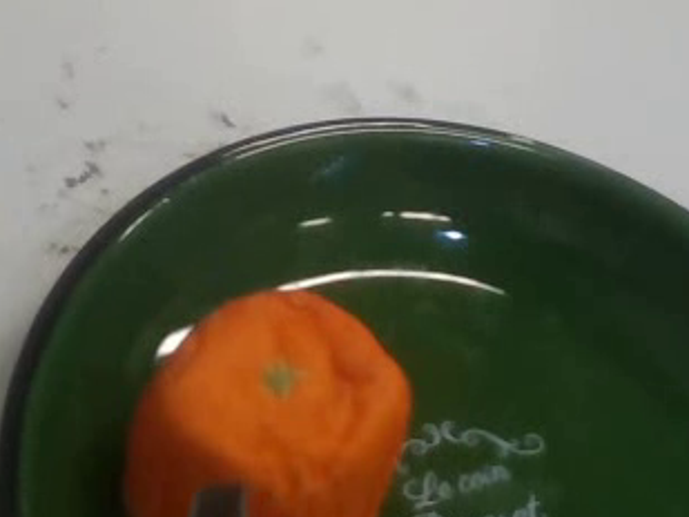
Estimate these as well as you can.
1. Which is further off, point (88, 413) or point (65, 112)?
point (65, 112)
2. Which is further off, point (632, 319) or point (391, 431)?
point (632, 319)
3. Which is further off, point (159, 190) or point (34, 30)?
point (34, 30)
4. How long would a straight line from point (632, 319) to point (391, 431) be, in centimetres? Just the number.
11.4
